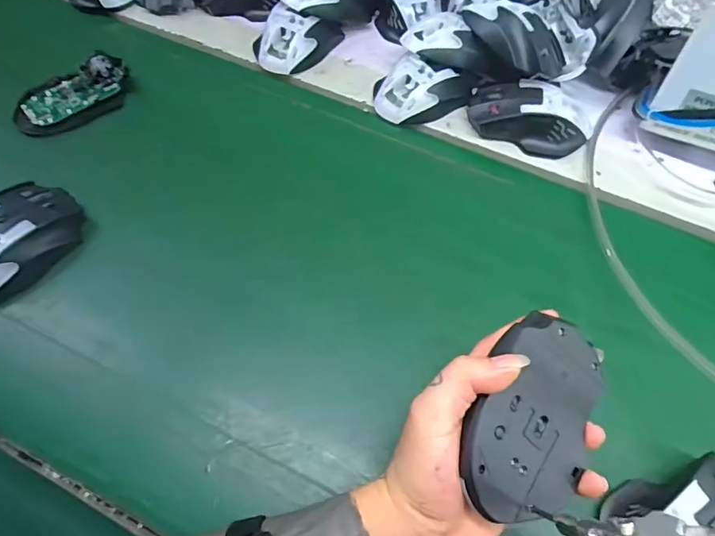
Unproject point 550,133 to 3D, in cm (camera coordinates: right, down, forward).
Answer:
(17.9, -12.5, 47.2)

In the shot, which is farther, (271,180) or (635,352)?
(271,180)

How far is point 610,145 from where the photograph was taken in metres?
0.49

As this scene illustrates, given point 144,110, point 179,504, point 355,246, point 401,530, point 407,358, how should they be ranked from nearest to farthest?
point 401,530
point 179,504
point 407,358
point 355,246
point 144,110

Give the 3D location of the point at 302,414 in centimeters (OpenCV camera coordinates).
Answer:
(-4.1, 10.8, 37.3)

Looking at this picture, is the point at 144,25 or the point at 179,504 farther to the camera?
the point at 144,25

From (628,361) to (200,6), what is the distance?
564mm

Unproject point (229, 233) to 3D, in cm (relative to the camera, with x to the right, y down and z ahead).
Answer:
(-11.6, -3.2, 45.9)

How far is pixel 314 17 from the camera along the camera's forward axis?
52.7 cm

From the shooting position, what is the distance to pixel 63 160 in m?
0.47

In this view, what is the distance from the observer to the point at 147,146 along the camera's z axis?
490 mm

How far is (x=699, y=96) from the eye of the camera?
0.43 m

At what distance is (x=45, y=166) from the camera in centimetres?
46.4

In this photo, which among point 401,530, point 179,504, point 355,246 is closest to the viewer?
point 401,530

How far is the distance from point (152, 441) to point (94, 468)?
0.140 feet

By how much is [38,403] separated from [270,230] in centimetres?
22.5

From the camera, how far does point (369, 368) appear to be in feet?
1.29

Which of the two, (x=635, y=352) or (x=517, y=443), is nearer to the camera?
(x=517, y=443)

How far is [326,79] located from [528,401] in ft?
1.29

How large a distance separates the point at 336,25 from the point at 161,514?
48.8 centimetres

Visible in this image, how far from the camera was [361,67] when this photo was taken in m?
0.54

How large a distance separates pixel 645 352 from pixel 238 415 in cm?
32.2

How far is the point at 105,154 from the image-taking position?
0.48m
